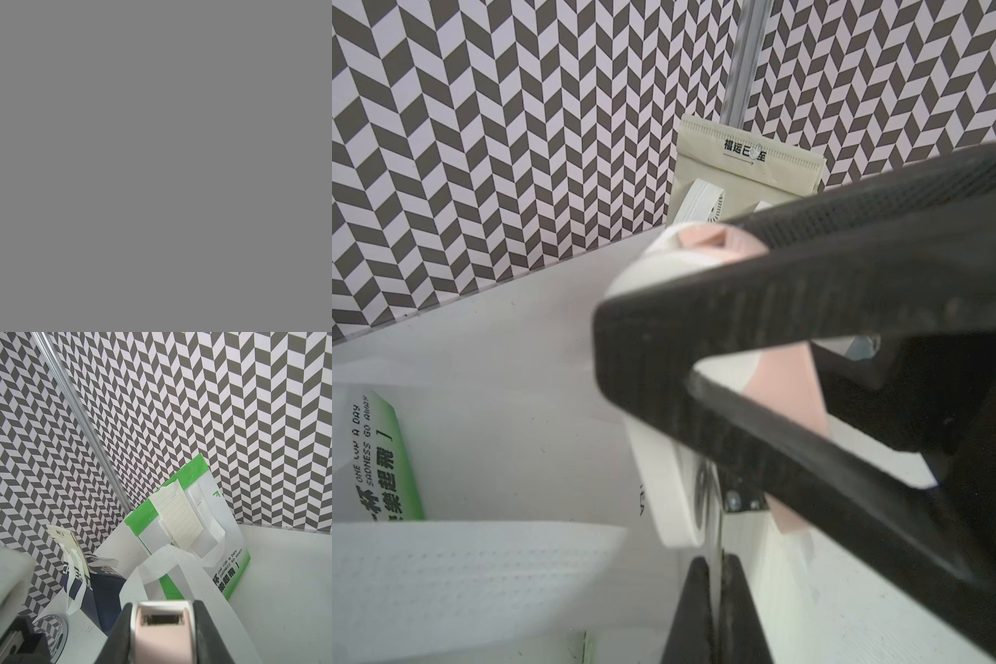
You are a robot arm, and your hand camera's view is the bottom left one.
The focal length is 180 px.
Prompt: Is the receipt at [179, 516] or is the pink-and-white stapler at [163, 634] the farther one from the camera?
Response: The receipt.

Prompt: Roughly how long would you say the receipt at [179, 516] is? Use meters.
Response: Approximately 0.113 meters.

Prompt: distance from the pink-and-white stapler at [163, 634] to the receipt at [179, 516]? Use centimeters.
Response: Approximately 28.1 centimeters.

